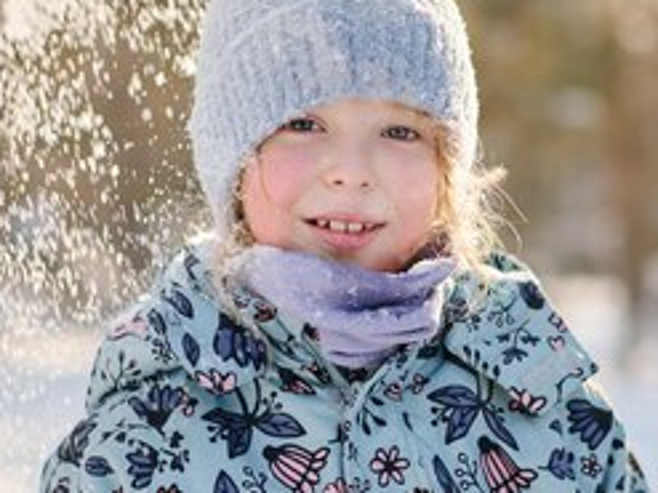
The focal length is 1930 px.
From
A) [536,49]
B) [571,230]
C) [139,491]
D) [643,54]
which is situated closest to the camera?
[139,491]

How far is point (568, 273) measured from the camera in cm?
3366

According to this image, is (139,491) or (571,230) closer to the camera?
(139,491)

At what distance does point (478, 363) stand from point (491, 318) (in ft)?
0.20

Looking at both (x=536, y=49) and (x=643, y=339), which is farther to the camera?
(x=643, y=339)

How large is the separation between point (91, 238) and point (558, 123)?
23.4 metres

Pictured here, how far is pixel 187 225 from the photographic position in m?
2.20

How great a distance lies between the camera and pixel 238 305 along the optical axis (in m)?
1.87

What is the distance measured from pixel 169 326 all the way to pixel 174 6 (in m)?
0.43

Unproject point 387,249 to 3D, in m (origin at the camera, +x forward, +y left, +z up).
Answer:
(1.93, -0.06, 0.00)

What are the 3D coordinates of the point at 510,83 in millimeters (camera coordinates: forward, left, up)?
(22982, -2160, 1941)

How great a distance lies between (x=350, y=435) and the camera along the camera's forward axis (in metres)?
1.84

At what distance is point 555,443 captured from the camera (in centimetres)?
192

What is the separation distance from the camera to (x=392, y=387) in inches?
74.1

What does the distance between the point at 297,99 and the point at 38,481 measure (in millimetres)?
517

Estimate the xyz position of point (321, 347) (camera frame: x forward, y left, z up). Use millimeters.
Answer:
(1857, 7, -97)

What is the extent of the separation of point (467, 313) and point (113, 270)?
0.43 meters

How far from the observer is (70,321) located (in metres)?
2.13

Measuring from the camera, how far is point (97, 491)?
5.81 ft

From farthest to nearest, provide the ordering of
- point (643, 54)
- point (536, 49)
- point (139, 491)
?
point (643, 54) → point (536, 49) → point (139, 491)

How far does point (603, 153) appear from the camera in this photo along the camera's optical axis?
91.6 feet

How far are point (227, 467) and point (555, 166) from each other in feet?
98.7

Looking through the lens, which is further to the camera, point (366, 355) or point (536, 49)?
point (536, 49)
